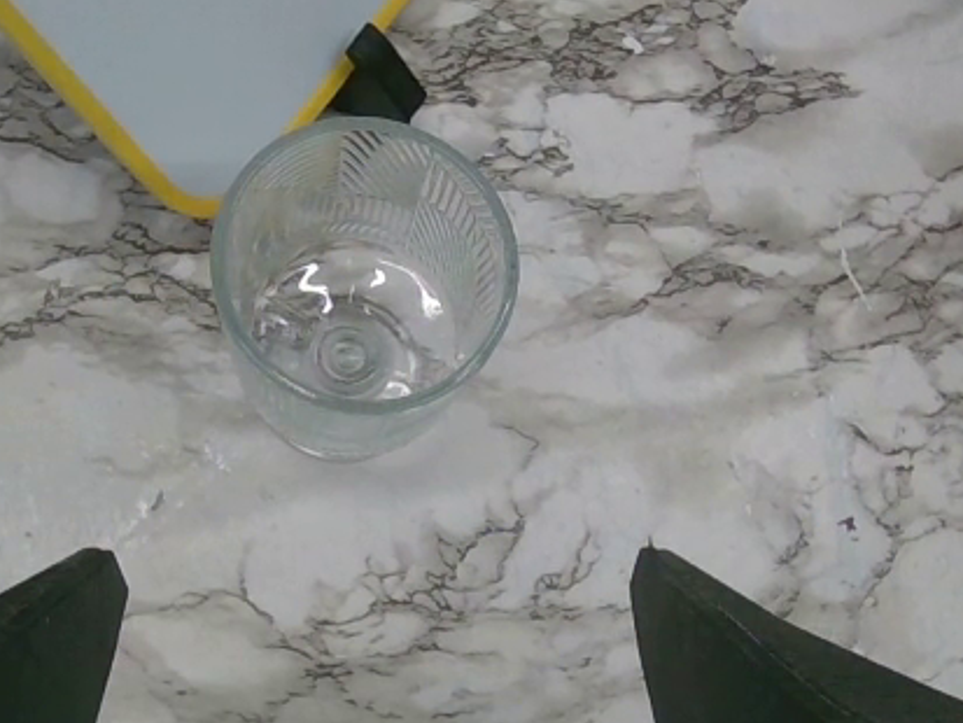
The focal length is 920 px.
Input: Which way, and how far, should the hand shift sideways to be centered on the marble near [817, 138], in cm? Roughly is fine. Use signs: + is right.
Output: 16
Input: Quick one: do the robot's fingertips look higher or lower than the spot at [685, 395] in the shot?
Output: lower
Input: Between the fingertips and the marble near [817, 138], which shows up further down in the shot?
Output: the fingertips
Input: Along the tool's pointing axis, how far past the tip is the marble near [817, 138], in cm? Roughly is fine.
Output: 24
